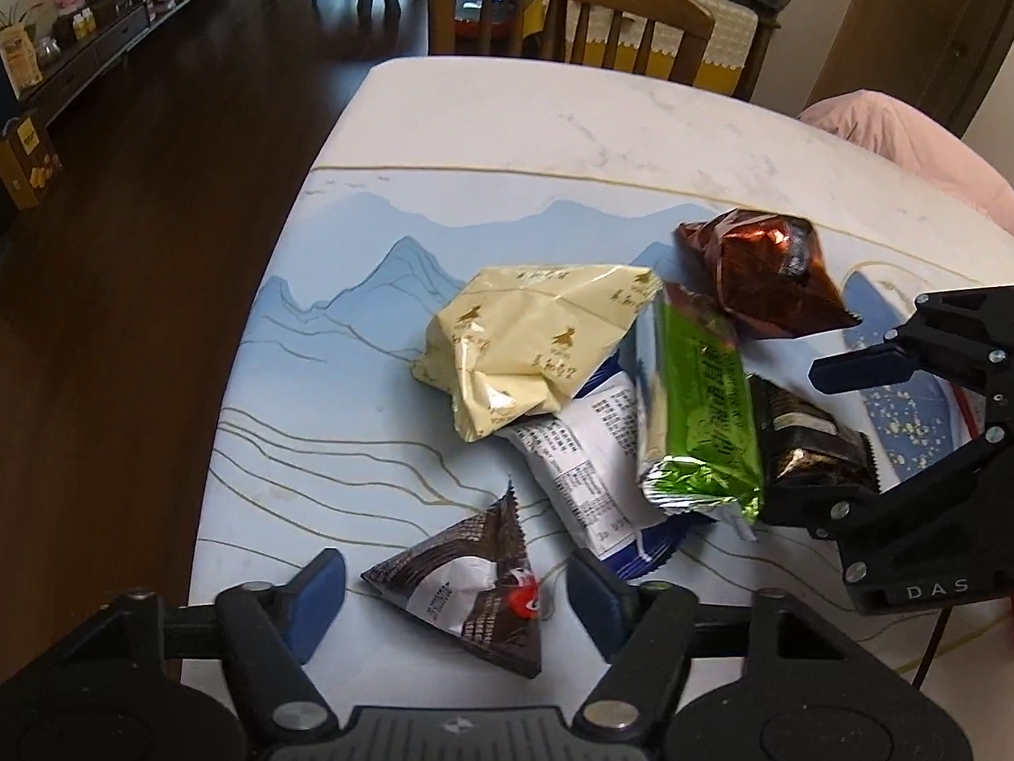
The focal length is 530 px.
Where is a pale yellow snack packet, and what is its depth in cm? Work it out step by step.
Location: (515, 345)
Edge pixels: (452, 406), (598, 265)
Size in the image = sqrt((598 - 452)^2 + (406 - 265)^2) = 203 px
True size: about 6.5 cm
Distance = focal length * true size / size in the image = 530 * 6.5 / 203 = 17.0 cm
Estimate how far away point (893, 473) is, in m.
0.205
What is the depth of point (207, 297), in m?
1.176
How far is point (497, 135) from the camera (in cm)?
30.0
